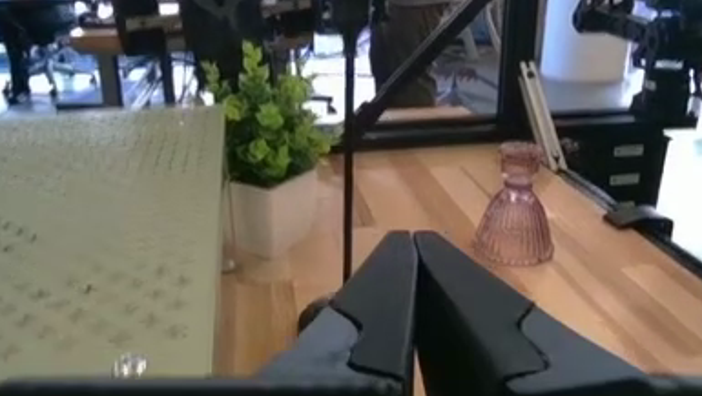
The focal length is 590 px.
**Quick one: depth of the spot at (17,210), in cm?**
28 centimeters.

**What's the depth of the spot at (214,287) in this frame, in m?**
0.22 meters.

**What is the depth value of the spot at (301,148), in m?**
0.48 meters.

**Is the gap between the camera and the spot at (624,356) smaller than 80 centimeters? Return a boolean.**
True

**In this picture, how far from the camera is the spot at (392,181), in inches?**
27 inches.

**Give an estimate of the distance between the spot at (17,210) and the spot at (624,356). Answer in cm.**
37 centimeters.

